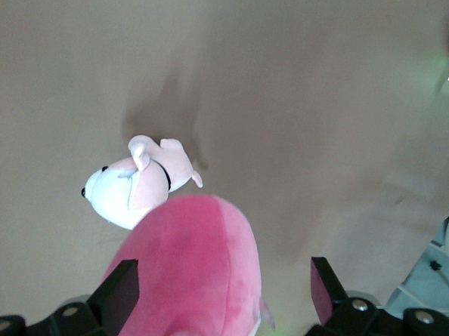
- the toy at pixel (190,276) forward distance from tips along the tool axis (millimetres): 37
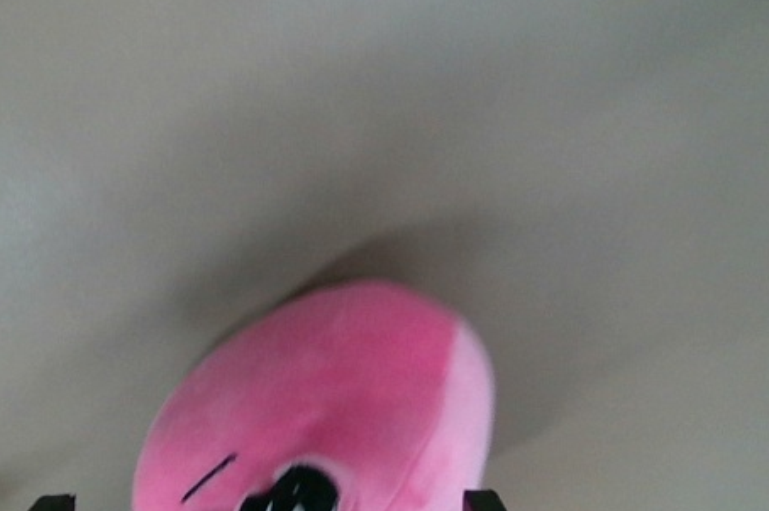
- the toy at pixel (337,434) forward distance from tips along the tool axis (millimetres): 72
